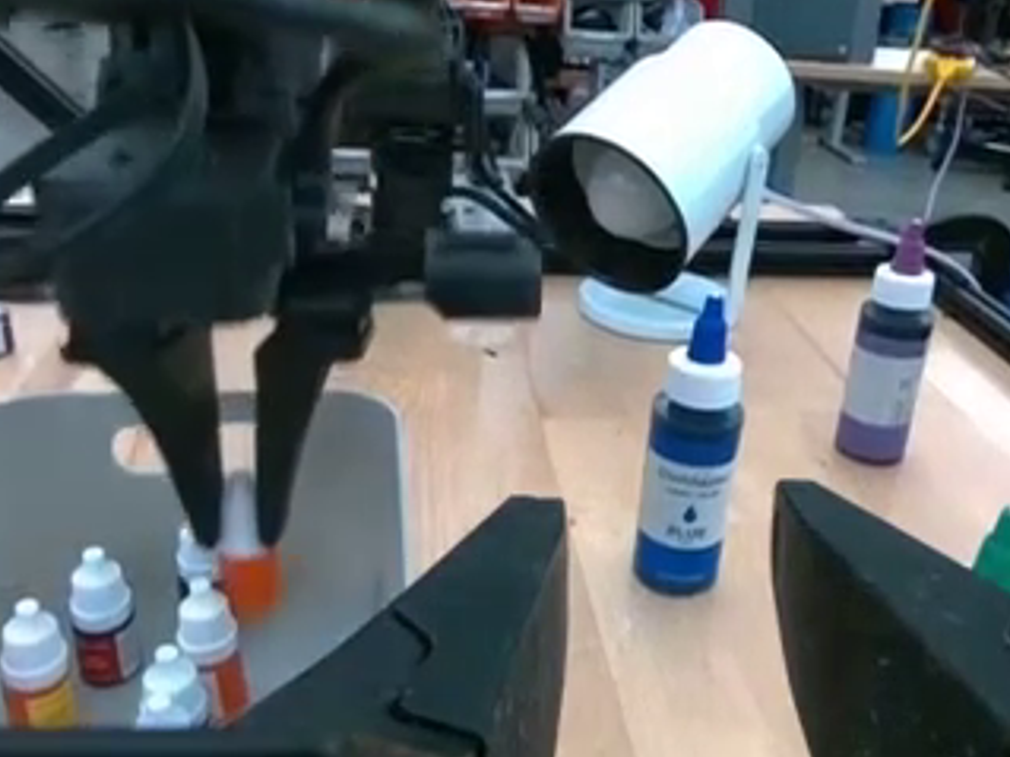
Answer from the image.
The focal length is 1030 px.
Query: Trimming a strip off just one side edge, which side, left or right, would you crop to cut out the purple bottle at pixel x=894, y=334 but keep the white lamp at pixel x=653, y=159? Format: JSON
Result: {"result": "right"}
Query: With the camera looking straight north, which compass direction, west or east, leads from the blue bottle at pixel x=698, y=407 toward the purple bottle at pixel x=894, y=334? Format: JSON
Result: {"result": "east"}
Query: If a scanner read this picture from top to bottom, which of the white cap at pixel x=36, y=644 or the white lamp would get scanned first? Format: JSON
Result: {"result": "the white lamp"}
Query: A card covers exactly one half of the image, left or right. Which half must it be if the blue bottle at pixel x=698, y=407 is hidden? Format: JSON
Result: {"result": "right"}
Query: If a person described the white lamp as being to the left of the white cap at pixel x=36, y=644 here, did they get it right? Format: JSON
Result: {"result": "no"}
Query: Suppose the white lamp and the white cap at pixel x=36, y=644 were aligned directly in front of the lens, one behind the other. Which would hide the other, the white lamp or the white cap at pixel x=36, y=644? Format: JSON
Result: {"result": "the white cap"}
